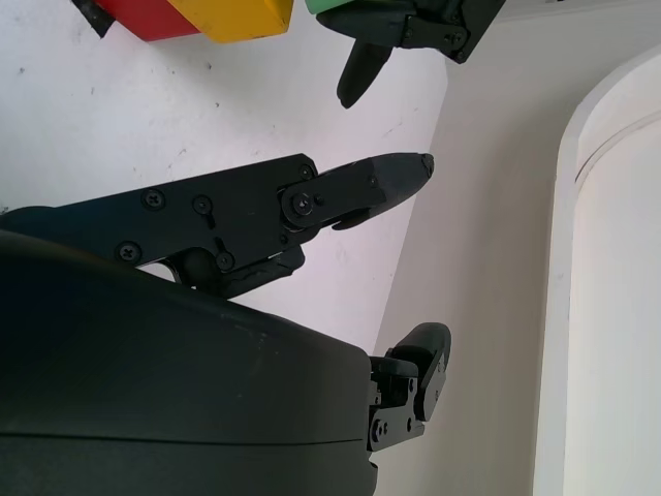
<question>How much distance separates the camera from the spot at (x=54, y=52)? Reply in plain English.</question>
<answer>Roughly 19.2 centimeters.</answer>
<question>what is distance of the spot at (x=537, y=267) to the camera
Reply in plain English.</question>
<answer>I'd say 93.0 centimeters.</answer>
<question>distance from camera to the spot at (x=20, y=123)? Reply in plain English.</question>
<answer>It's about 18.3 centimeters away.</answer>
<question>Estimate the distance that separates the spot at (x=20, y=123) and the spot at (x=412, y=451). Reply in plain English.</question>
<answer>About 85.2 centimeters.</answer>
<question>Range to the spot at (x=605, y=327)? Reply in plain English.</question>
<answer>Approximately 77.4 centimeters.</answer>
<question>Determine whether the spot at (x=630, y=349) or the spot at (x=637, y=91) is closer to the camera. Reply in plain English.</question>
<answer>The spot at (x=630, y=349) is in front.</answer>
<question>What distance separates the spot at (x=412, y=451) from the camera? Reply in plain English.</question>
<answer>Roughly 82.9 centimeters from the viewpoint.</answer>
